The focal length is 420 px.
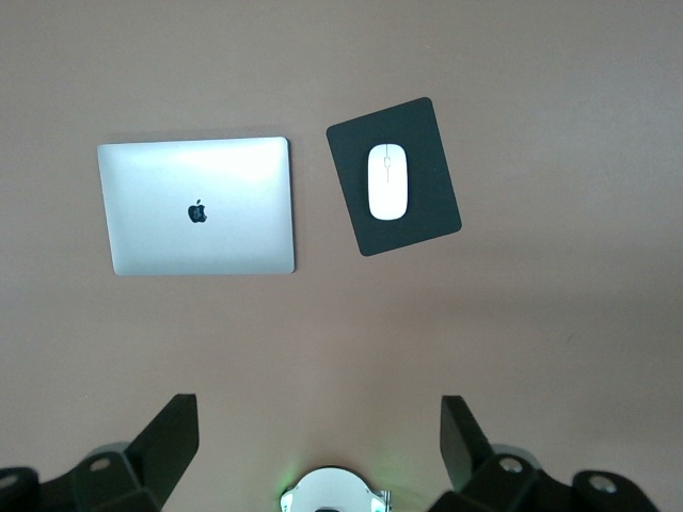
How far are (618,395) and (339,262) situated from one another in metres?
0.51

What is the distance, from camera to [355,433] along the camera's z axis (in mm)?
722

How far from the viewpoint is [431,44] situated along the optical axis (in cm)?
59.6

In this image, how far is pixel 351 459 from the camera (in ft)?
2.40

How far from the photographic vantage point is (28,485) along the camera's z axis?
9.6 cm

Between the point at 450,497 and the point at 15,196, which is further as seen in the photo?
the point at 15,196

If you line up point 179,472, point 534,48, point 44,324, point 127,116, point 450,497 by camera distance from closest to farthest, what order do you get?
point 450,497, point 179,472, point 534,48, point 127,116, point 44,324

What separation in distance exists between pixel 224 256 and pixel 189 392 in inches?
10.15

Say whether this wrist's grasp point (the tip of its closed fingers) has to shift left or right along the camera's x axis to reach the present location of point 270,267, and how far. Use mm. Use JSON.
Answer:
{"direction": "left", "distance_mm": 109}

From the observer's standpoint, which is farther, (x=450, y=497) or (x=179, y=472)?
(x=179, y=472)

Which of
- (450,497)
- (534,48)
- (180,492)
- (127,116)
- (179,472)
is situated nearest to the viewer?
(450,497)

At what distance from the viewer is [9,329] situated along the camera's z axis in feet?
2.36

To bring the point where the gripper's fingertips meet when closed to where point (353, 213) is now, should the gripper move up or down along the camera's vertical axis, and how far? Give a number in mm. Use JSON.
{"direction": "up", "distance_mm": 135}

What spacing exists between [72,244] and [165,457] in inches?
27.36

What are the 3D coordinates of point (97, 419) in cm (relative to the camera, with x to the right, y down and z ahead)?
(-45.0, 29.0, 74.6)

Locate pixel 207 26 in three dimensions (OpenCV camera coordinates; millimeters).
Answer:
(-204, -348, 608)

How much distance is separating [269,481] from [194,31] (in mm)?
763

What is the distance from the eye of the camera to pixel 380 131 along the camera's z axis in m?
0.62

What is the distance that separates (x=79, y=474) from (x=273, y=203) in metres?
0.56

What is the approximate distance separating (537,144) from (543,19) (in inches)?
6.76

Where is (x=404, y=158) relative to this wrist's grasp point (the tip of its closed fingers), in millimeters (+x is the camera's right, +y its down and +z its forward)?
(99, -214, 448)

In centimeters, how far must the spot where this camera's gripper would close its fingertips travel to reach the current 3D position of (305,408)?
58.9

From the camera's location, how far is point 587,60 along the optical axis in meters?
0.59

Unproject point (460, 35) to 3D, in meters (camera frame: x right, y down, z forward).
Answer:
(0.167, -0.324, 0.592)

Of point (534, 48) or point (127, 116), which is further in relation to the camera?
point (127, 116)

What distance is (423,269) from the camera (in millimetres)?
660

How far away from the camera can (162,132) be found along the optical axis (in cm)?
64.2
